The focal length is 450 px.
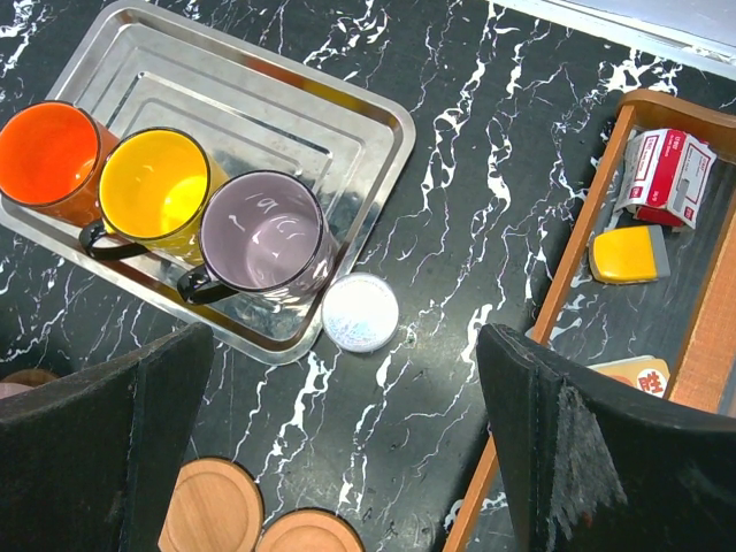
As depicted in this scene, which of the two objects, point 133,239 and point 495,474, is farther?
point 495,474

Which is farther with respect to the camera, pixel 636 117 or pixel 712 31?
pixel 712 31

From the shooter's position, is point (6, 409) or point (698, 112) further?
point (698, 112)

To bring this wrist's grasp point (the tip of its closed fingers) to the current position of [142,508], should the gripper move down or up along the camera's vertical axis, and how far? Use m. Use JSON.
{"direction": "down", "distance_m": 0.034}

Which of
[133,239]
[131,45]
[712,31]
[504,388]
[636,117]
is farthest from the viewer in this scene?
[131,45]

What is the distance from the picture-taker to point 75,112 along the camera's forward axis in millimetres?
348

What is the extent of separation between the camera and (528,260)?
38.6 cm

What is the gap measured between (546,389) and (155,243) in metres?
0.306

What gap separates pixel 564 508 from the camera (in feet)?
0.291

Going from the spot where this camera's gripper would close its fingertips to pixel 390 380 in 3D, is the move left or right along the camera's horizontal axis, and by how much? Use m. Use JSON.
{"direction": "right", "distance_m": 0.026}

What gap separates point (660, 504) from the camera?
0.208 feet

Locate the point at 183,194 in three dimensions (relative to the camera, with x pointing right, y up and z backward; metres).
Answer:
(-0.167, 0.077, -0.406)

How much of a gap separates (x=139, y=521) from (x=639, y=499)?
98mm

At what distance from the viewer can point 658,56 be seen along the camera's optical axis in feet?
1.345

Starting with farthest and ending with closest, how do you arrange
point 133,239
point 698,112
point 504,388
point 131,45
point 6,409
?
point 131,45
point 698,112
point 133,239
point 504,388
point 6,409

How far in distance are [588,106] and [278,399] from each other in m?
0.378

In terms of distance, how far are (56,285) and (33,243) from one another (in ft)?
0.165

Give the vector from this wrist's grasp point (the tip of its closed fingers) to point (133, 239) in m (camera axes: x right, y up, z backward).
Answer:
(-0.160, 0.046, -0.172)

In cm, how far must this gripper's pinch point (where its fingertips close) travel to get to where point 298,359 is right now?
24.7

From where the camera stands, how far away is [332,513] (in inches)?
14.22

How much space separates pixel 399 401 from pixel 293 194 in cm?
18.7

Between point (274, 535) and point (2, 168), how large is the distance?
356mm

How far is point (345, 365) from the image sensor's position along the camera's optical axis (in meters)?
0.382

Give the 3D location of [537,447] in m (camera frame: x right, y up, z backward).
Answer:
(0.038, -0.038, -0.102)

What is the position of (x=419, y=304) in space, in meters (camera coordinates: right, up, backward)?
(0.043, -0.020, -0.386)

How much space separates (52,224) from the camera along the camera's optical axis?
42.6 cm

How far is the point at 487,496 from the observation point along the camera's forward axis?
35.4 centimetres
